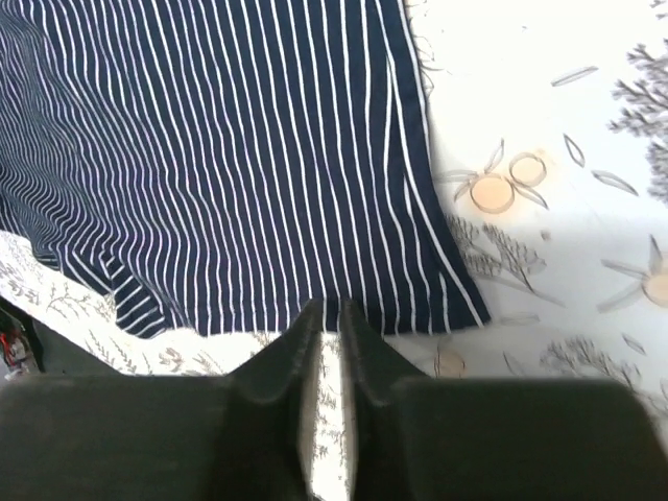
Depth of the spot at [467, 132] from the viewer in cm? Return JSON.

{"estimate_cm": 11.1}

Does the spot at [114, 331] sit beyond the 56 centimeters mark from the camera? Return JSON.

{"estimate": false}

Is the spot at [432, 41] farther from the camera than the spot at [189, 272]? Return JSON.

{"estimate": false}

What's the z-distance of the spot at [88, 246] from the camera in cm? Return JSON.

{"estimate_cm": 23.1}

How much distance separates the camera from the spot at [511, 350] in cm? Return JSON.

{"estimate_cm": 12.6}

